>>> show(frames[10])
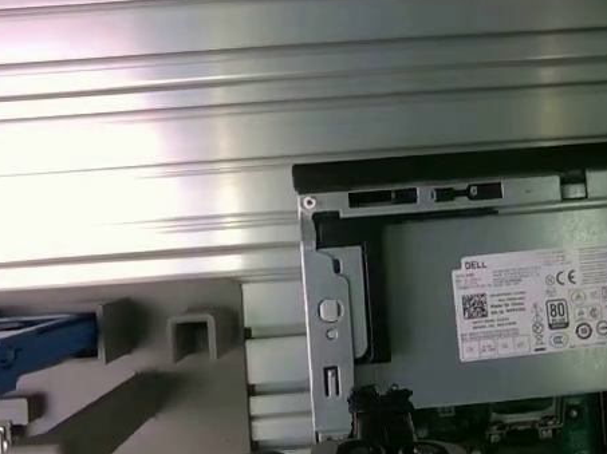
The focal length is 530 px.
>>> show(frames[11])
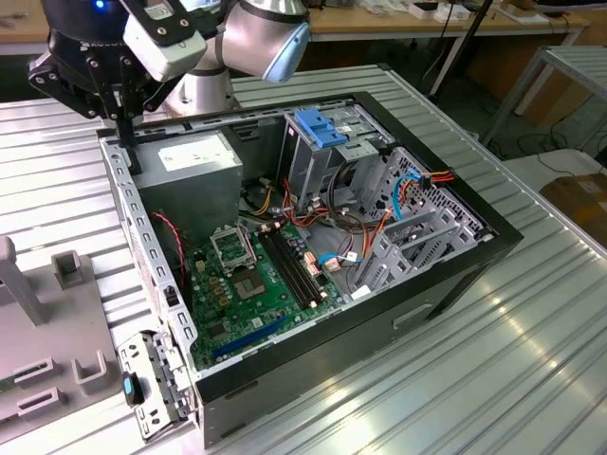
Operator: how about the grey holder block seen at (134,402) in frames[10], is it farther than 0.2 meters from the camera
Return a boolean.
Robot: true
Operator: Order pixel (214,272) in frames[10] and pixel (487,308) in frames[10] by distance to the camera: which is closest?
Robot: pixel (487,308) in frames[10]
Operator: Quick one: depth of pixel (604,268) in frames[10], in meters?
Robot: about 0.208 meters
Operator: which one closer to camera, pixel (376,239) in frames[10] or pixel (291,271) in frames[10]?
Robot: pixel (376,239) in frames[10]
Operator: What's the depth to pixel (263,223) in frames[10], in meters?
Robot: about 0.376 meters
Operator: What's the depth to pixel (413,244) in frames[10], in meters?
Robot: about 0.212 meters
